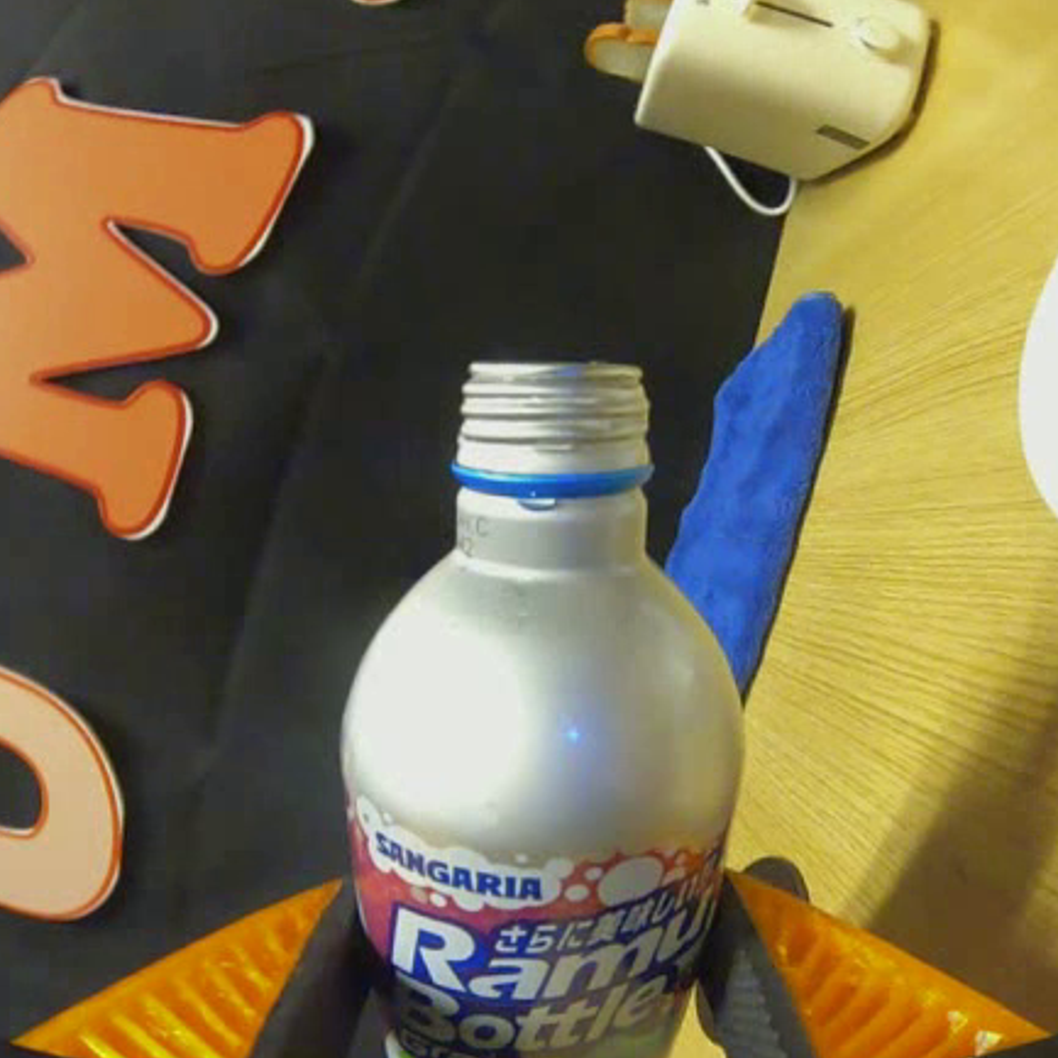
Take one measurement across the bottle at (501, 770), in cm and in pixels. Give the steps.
Physical span ≈ 5.5 cm
Endpoints: (343, 770), (736, 770)
Span in pixels = 736 - 343 = 393 px
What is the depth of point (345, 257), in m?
0.493
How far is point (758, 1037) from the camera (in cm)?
9.3
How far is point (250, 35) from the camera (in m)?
0.464
